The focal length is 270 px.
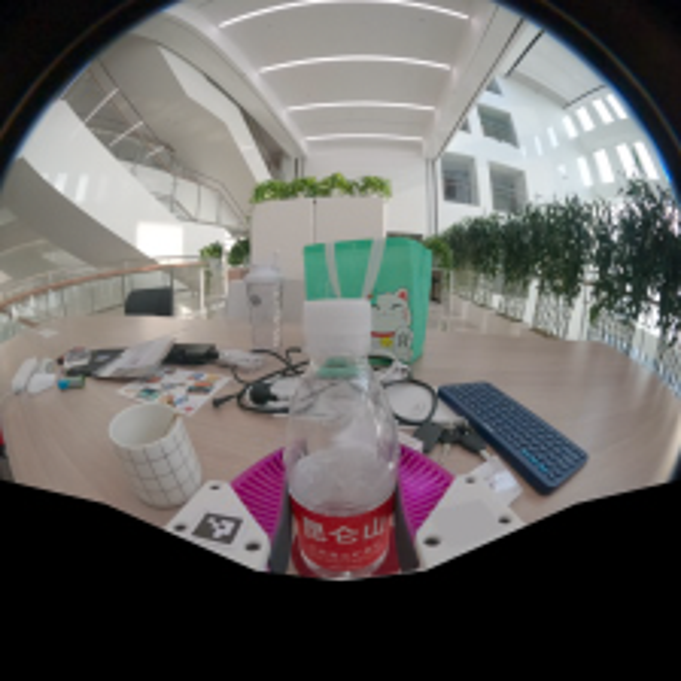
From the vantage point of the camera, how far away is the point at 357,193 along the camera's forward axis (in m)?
2.64

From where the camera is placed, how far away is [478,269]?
141.18 inches

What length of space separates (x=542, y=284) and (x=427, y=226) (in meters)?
4.78

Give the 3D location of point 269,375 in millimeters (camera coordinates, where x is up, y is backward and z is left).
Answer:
(-64, -452, 128)

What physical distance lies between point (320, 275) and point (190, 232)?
4.81 metres

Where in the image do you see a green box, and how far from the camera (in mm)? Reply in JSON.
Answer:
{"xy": [366, 269], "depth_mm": 497}

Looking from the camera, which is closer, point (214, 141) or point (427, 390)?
point (427, 390)

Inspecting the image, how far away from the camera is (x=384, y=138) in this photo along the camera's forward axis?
5.75 meters

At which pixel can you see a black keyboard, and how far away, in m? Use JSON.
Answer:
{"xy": [512, 436], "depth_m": 0.266}

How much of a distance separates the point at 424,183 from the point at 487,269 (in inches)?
162.08

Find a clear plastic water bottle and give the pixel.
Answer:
[342,472]

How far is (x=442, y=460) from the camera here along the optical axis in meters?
0.26

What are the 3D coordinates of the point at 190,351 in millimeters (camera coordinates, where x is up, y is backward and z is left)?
(-27, -516, 334)

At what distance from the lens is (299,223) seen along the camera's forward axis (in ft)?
8.78

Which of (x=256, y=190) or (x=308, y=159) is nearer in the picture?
(x=256, y=190)

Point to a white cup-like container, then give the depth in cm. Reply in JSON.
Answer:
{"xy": [156, 460], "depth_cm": 15.6}

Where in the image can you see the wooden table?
(579,390)

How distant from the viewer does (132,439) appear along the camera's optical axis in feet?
0.61

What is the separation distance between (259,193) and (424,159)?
5.52m

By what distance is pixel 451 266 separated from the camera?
2.69 m

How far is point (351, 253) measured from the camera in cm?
49.9

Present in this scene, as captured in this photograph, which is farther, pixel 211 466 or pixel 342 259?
pixel 342 259
